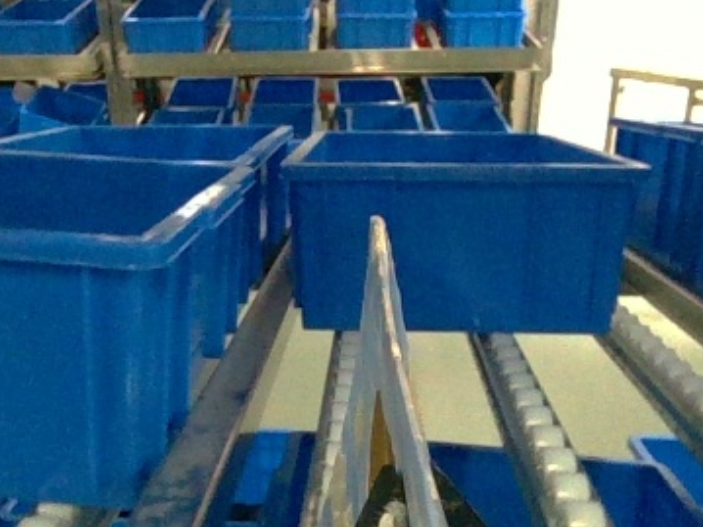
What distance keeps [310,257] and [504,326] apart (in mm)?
205

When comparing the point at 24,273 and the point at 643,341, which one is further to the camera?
the point at 643,341

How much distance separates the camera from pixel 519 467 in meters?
0.604

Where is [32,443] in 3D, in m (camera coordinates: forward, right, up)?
(0.455, -0.187, -0.106)

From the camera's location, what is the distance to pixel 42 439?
453mm

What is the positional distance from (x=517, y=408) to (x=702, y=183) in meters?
0.399

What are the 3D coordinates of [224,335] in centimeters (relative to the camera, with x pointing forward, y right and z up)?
(63.4, -10.2, -5.9)

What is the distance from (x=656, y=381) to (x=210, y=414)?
433mm

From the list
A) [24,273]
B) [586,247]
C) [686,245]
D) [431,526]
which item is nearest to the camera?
[431,526]

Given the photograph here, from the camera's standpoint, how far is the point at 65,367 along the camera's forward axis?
0.438m

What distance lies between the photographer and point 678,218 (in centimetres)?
94.3

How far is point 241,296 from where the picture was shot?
722 millimetres

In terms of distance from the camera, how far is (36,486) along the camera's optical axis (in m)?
0.461

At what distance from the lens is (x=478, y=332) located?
0.799 m

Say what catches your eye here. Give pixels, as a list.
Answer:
- bag (378, 345)

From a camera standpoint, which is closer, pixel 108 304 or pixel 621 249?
pixel 108 304

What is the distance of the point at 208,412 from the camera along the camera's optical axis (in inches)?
21.87

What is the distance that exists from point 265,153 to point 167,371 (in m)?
0.363
